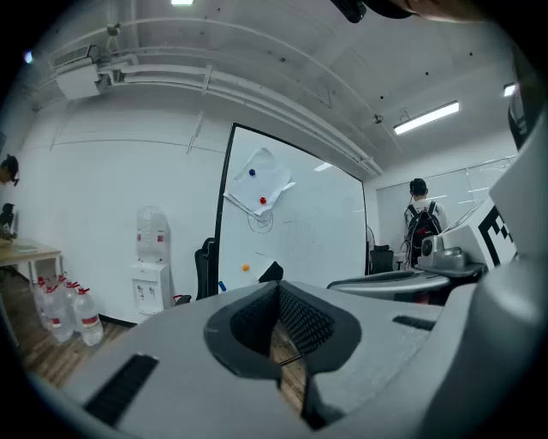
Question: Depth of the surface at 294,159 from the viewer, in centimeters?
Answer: 70.4 cm

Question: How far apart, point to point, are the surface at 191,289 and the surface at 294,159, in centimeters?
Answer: 154.5 cm

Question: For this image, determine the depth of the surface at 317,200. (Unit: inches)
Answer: 29.7 in

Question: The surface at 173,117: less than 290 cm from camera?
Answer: yes

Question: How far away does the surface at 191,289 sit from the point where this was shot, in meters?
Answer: 1.134 m

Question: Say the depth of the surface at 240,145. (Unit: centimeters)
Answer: 55.2 cm

